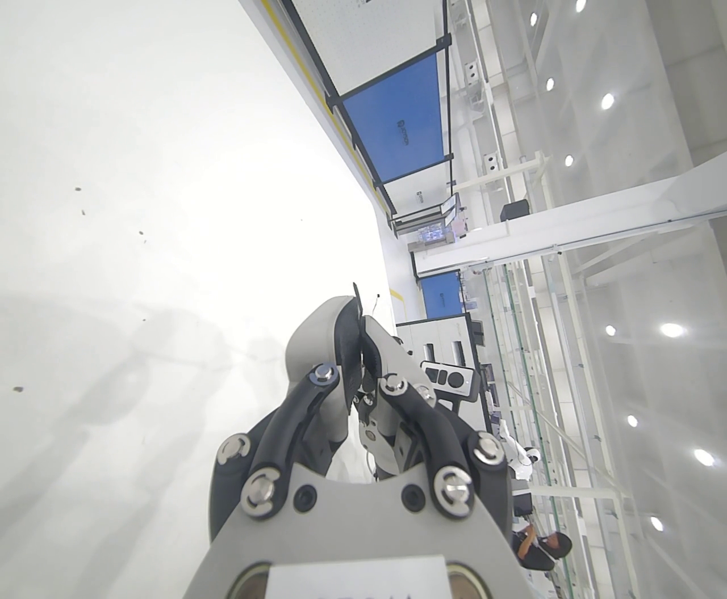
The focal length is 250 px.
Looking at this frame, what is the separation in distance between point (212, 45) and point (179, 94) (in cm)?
8.3

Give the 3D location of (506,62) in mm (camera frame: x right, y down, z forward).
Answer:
(2307, -3874, 3946)

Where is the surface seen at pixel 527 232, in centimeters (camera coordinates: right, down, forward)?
(206.1, -94.7, 307.7)

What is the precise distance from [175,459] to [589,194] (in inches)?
188.52

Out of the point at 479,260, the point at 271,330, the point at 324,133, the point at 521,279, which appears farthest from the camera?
the point at 521,279

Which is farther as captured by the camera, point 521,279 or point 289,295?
point 521,279

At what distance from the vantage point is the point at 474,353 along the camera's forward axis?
3.465 feet

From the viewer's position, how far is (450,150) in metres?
2.254

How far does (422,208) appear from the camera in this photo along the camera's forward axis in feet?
9.618

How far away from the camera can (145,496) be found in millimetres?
126

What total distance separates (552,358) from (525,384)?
611 millimetres

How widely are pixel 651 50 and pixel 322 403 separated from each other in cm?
491.9

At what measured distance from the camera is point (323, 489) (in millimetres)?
63

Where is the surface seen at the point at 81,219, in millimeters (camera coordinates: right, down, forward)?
(-130, -43, 119)

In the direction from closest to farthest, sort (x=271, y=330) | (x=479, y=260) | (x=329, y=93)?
(x=271, y=330) → (x=329, y=93) → (x=479, y=260)

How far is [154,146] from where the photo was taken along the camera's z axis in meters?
0.156

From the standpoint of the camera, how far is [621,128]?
2.947m

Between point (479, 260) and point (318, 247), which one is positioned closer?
point (318, 247)

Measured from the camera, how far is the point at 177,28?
0.184m

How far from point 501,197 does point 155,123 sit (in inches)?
185.77

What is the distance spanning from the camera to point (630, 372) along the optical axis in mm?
3437

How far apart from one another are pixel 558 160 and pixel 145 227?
5084 millimetres

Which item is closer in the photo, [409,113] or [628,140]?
[409,113]
